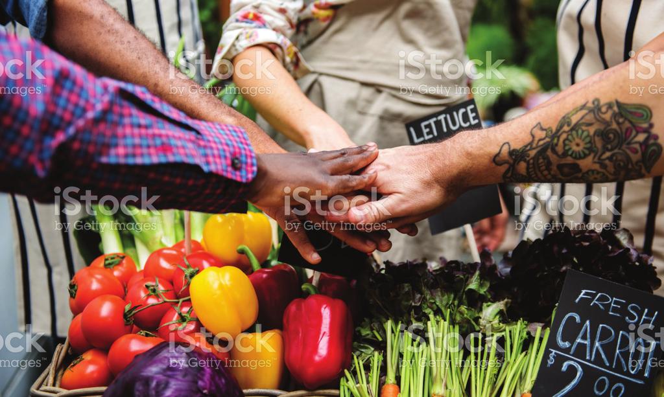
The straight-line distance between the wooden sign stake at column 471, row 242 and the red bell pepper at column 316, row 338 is 0.256 meters.
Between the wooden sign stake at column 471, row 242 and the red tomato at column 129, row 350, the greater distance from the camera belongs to the wooden sign stake.
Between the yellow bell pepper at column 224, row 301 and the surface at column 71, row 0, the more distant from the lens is the surface at column 71, row 0.
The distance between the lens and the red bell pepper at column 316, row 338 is 0.764 meters.
